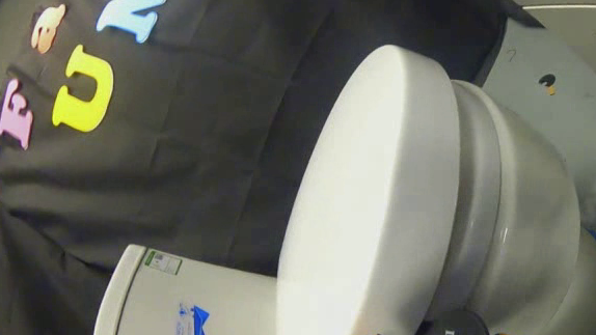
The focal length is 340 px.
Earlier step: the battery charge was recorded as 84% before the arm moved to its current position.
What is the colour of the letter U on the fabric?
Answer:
Yellow.
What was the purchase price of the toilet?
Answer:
The purchase price of the toilet cannot be determined from the photo.
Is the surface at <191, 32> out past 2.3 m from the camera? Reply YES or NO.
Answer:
NO
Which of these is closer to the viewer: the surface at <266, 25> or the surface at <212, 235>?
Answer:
The surface at <266, 25>
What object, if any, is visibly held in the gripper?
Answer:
No held object is visible.
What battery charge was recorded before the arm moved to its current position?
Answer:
The recorded battery charge was 84%.
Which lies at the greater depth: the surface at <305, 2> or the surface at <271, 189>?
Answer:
The surface at <271, 189>
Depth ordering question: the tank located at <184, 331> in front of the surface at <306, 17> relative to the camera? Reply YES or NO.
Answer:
YES
